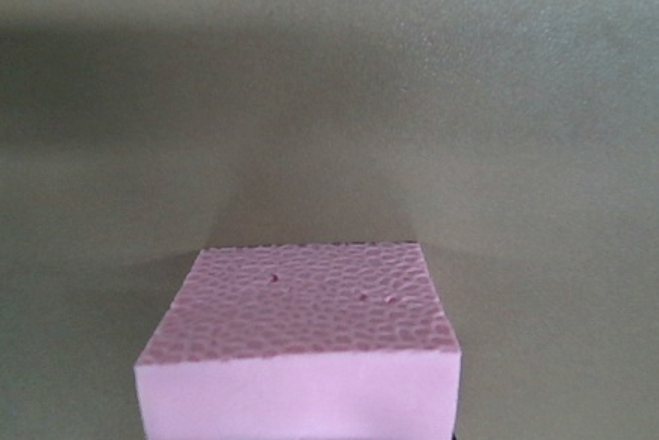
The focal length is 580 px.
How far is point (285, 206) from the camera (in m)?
0.157
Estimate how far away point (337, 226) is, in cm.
15.9
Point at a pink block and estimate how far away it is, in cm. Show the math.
Pixel: (296, 373)
Edges: (140, 401), (455, 401)
Size in pixels = 455 - 140 = 315 px
Actual size ~ 5.8 cm
Distance from the camera = focal length * actual size / size in pixels = 580 * 5.8 / 315 = 10.7 cm
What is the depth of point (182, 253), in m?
0.161
